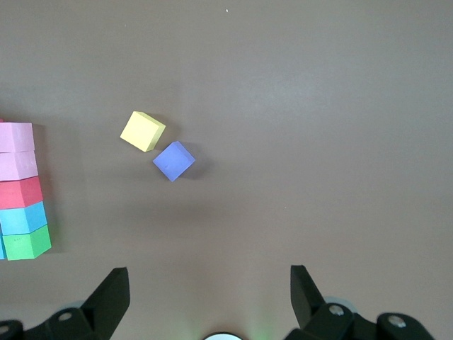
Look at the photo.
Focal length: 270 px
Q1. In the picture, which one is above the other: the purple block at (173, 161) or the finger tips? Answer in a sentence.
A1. The purple block at (173, 161) appears above the finger tips in the picture.

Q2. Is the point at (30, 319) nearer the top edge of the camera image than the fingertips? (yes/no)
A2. No.

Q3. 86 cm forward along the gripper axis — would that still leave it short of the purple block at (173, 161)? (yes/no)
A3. No.

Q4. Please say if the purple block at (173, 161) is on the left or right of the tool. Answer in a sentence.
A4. To reach the purple block at (173, 161), the hand has to go left.

